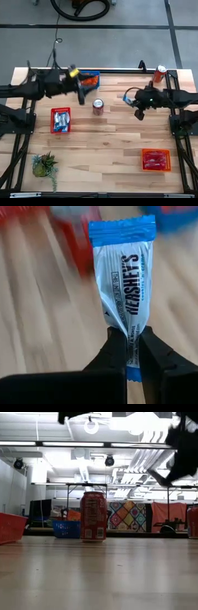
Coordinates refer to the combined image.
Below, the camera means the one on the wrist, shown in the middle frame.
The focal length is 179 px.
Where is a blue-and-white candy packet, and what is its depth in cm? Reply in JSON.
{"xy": [123, 277], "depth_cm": 9.2}
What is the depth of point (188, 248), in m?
0.322
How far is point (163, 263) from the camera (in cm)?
30.9
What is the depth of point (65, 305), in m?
0.277
